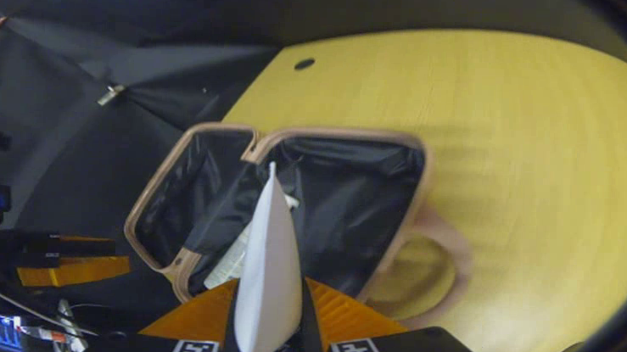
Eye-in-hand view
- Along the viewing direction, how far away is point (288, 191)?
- 36.7 cm
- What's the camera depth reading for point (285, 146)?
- 39.0 cm
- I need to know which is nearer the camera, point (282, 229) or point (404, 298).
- point (282, 229)
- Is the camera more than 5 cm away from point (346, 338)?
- yes
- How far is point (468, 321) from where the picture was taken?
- 18.9 cm
